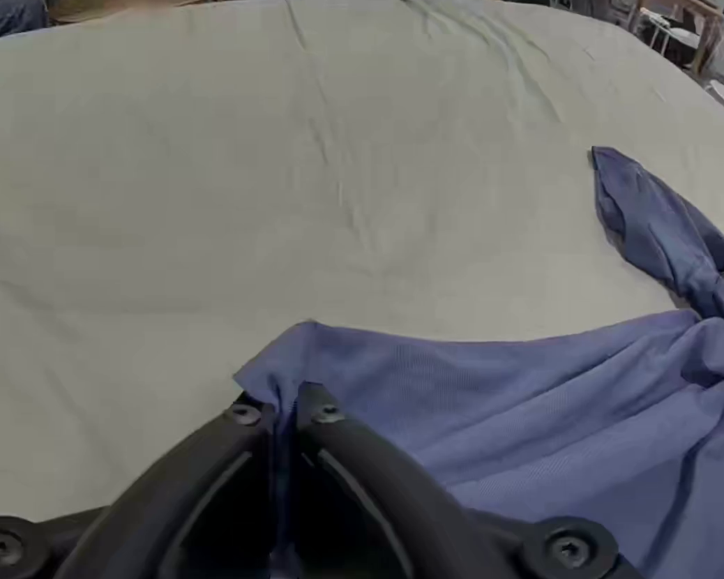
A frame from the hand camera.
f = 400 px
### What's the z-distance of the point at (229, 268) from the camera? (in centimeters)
23.8 cm.

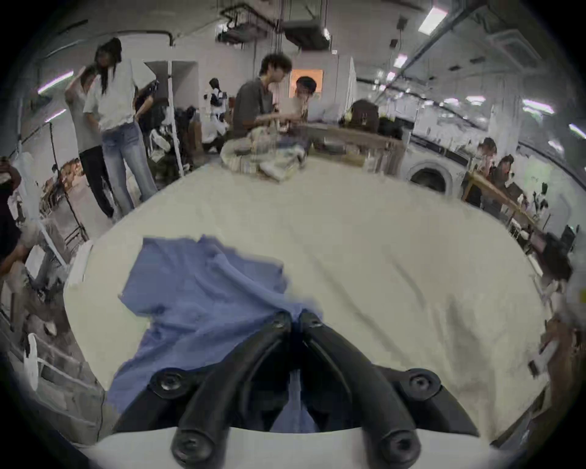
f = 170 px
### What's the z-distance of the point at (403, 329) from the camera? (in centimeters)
22.0 cm.

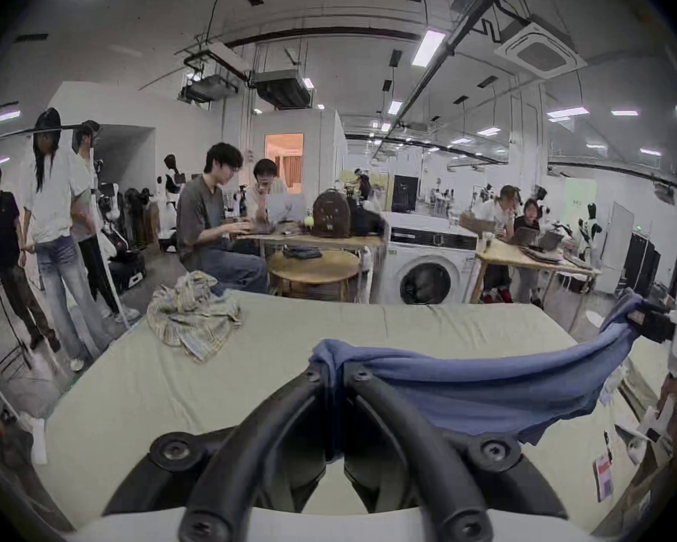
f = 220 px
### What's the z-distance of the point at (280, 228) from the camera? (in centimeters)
139.6 cm.

